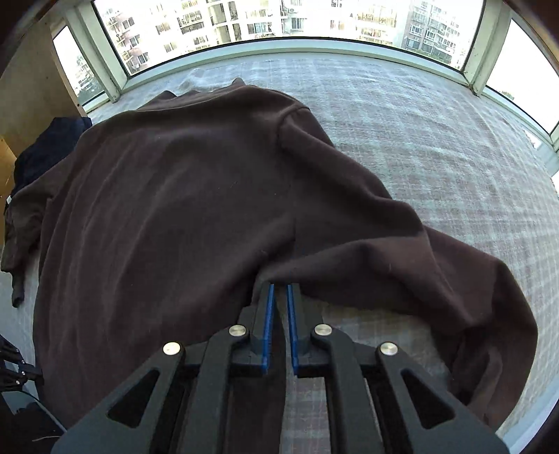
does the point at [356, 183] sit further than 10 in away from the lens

no

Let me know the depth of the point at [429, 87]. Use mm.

about 258 mm

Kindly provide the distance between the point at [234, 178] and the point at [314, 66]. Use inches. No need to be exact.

about 11 in

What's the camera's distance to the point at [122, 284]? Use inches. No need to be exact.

about 6 in

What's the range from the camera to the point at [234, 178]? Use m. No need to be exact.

about 0.17 m

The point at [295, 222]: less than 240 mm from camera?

yes

